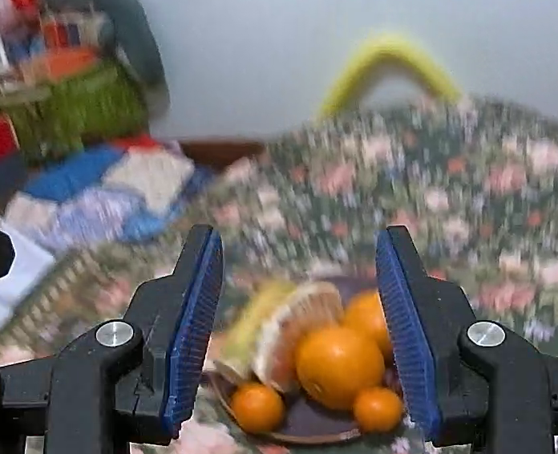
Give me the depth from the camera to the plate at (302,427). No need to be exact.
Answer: Looks like 0.36 m.
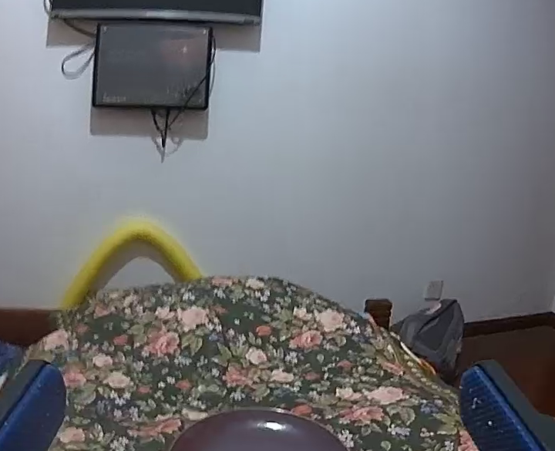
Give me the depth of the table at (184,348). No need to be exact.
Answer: Looks like 0.76 m.
